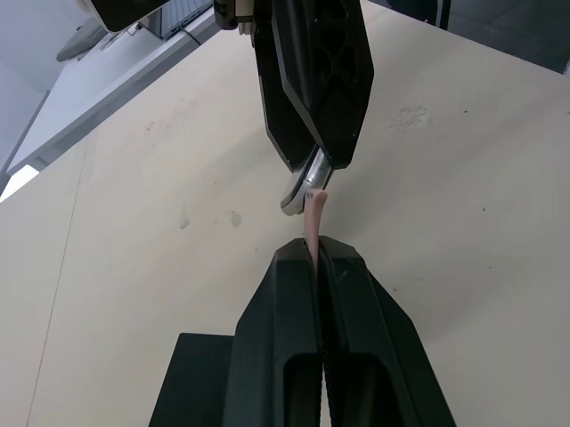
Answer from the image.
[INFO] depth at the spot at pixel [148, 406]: 20 cm
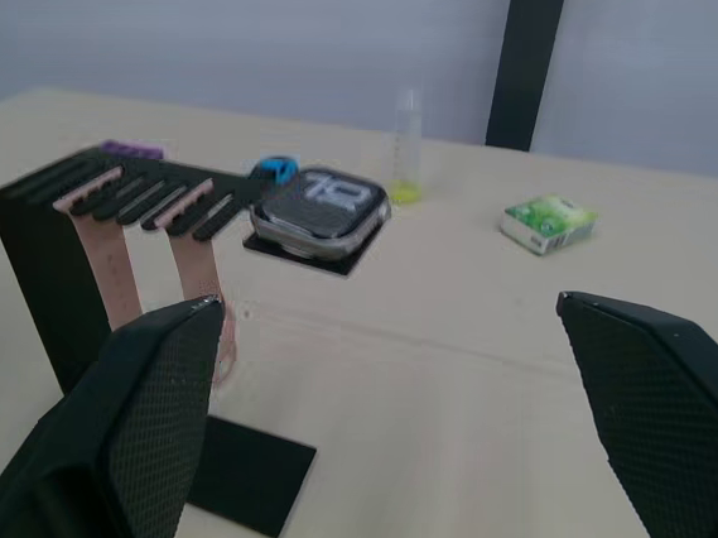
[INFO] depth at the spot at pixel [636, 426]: 8 cm
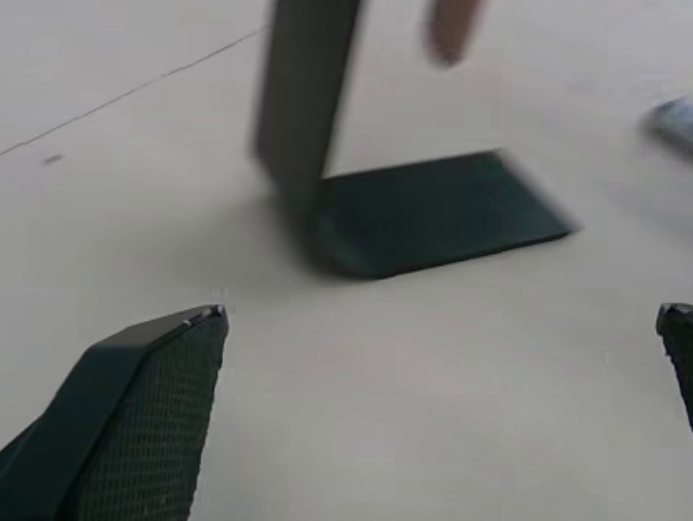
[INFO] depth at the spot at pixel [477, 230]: 25 cm
